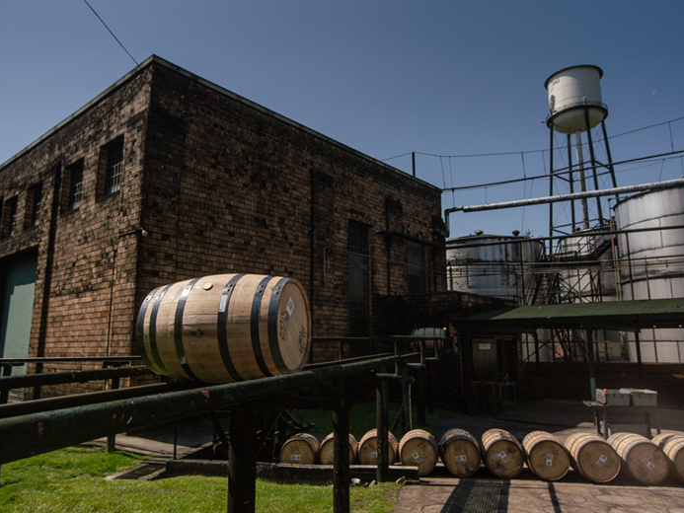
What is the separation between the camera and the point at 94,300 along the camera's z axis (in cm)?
1060

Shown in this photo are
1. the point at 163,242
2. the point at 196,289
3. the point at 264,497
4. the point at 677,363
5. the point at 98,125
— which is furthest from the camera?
the point at 677,363

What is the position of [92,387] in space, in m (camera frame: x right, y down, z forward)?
(-5.73, 3.00, 10.44)

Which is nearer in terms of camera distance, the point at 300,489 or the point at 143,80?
the point at 300,489

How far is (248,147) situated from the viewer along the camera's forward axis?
1235 cm

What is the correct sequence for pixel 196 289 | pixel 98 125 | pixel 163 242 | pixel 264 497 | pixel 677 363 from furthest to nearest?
pixel 677 363 > pixel 98 125 > pixel 163 242 > pixel 264 497 > pixel 196 289

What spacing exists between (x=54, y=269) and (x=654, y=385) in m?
18.6

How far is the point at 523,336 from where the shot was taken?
23783 mm

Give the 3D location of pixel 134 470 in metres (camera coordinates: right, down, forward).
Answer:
(-3.06, 3.15, 6.70)

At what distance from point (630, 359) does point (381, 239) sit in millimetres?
11826

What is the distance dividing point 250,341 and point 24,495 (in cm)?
388

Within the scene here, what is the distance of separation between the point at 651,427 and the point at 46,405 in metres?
10.5

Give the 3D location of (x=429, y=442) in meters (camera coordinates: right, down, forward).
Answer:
(1.31, 2.77, 6.71)

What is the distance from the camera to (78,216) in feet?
39.2

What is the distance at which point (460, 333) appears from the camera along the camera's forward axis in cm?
1354

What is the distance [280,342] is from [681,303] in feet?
34.9

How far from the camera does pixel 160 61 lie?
34.9ft

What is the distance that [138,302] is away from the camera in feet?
31.0

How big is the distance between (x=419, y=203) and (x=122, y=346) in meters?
13.0

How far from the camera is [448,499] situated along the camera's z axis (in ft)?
18.6

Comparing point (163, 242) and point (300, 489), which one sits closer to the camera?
point (300, 489)

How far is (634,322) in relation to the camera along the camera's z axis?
415 inches

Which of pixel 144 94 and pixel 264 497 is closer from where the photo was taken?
pixel 264 497
